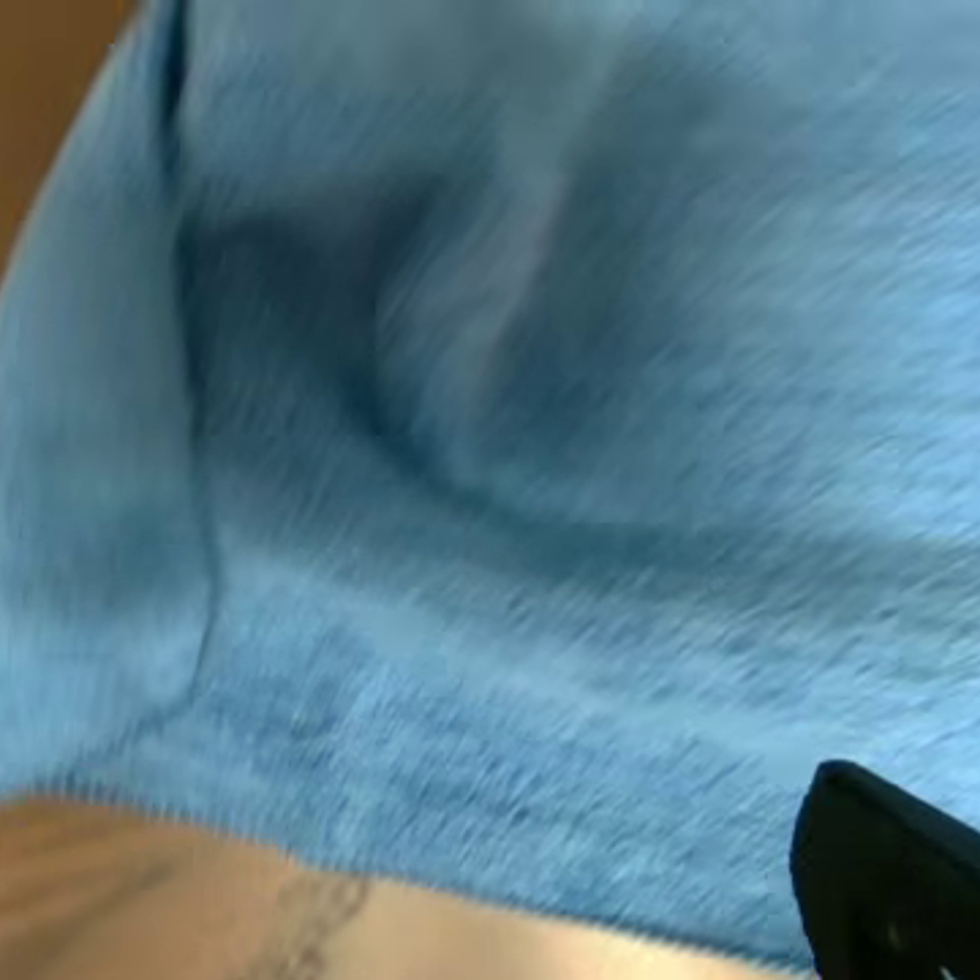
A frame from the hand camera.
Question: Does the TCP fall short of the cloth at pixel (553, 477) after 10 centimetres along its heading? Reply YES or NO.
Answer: NO

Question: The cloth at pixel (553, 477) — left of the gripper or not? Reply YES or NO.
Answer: NO

